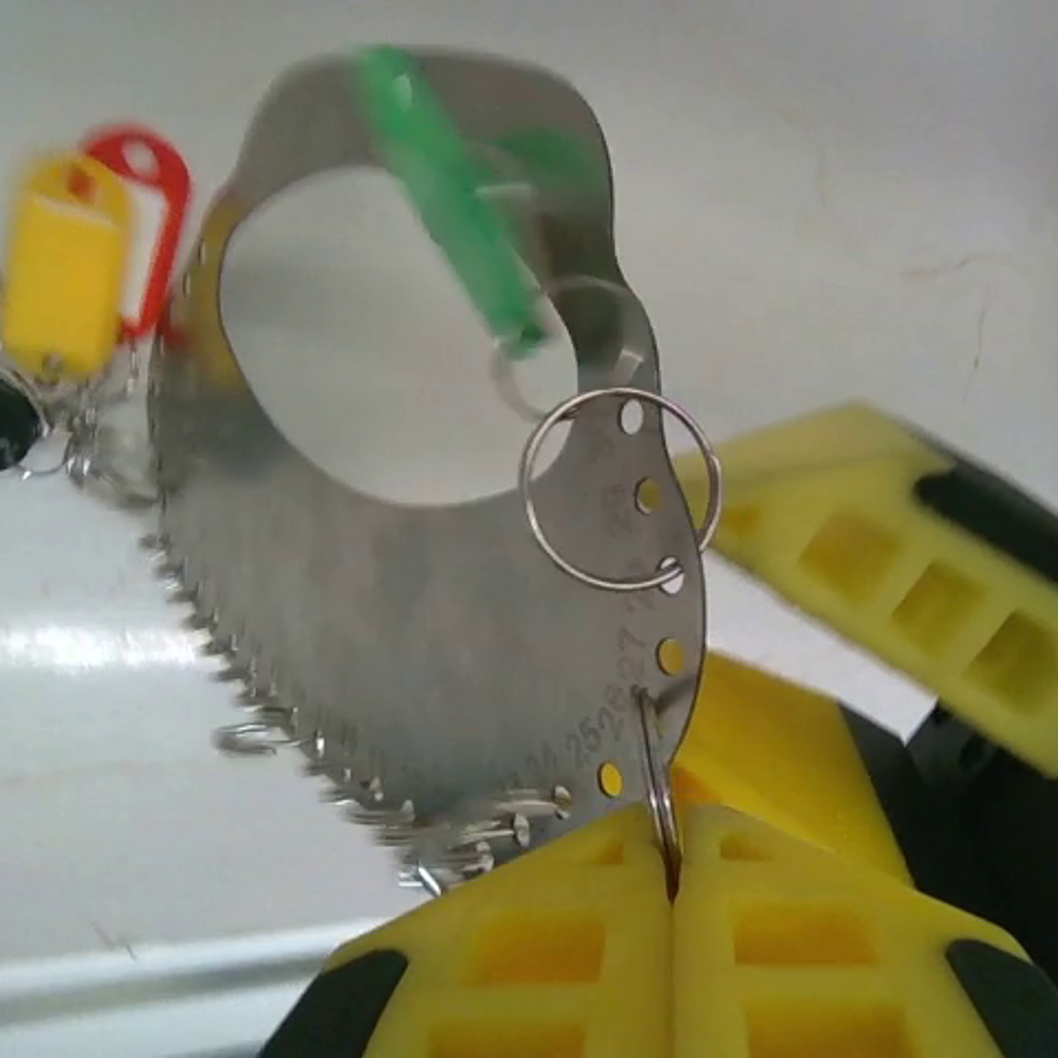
Prompt: length the yellow key seen at (73,221) please
Round it. Tell me briefly.
Response: Roughly 5 centimetres.

Prompt: depth of the yellow key seen at (73,221)
Round it. Tell me briefly.
Response: About 19 centimetres from the camera.

